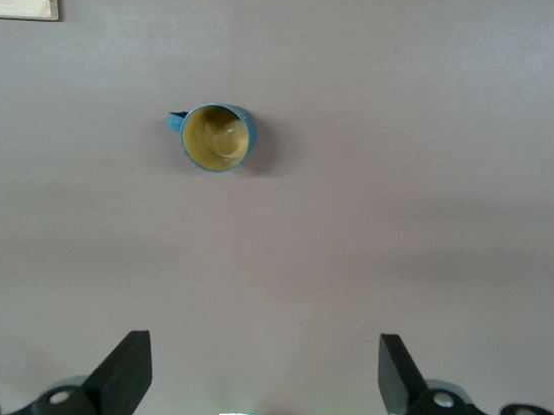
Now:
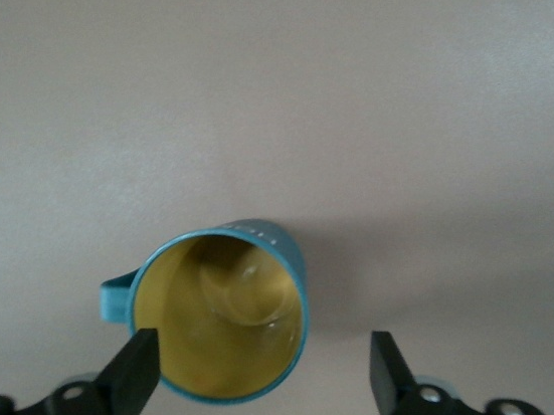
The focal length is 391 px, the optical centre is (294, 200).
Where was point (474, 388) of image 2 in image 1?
[314, 215]
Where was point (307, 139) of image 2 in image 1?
[275, 76]
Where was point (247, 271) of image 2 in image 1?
[228, 130]
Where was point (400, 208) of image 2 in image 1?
[308, 124]
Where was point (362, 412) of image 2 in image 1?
[262, 211]
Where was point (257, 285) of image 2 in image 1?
[231, 139]
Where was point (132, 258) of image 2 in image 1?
[173, 107]
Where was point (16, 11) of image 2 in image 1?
out of view
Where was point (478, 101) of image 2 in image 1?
[360, 85]
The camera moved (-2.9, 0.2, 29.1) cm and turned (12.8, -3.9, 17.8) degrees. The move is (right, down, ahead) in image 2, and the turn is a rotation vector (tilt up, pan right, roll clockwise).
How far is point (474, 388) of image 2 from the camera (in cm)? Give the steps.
Same point in image 1: (314, 215)
Lens distortion: small
With the camera's turn undone = (314, 215) rotated by (-12.8, 3.9, -17.8) degrees = (359, 292)
Parallax in x = 359 - 474 = -115 px
Pixels from centre = 359 - 294 = 65 px
Depth = (focal length × move right - pixels from centre × move ahead) / parallax = (391 × (-2.9) - 65 × 29.1) / (-115) = (-1133.9 - 1891.5) / (-115) = -3025.4 / (-115) = 26.3 cm
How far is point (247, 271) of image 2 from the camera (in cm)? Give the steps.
Same point in image 1: (228, 130)
Lens distortion: small
With the camera's turn undone = (228, 130) rotated by (-12.8, 3.9, -17.8) degrees = (251, 236)
Parallax in y = 236 - 271 = -35 px
Pixels from centre = 236 - 200 = 36 px
Depth = (focal length × move down - pixels from centre × move ahead) / parallax = (391 × 0.2 - 36 × 29.1) / (-35) = (78.2 - 1047.6) / (-35) = -969.4 / (-35) = 27.7 cm
